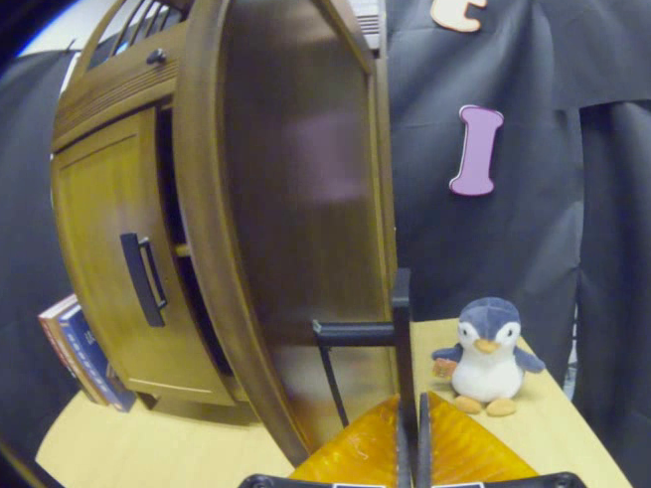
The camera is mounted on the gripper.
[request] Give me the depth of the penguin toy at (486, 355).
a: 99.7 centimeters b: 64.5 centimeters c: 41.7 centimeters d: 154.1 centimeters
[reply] c
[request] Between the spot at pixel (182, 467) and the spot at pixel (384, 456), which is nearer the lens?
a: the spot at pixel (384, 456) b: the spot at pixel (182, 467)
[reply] a
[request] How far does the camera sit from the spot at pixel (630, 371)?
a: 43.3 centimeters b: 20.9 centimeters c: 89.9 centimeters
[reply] a
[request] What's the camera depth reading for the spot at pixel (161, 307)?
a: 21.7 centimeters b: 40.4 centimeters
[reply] b
